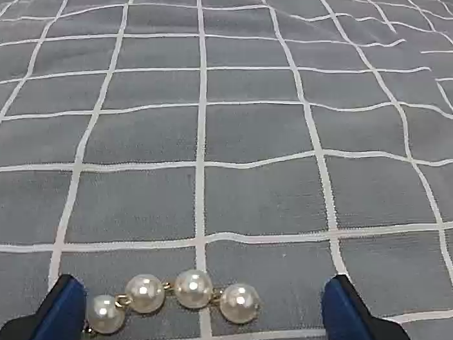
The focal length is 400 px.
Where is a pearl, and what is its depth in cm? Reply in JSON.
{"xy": [195, 286], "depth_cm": 11.3}
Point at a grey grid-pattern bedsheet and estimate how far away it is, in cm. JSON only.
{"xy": [105, 66], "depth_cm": 20.2}
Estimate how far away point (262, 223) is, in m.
0.139
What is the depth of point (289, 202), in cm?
14.5
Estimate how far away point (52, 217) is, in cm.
13.6
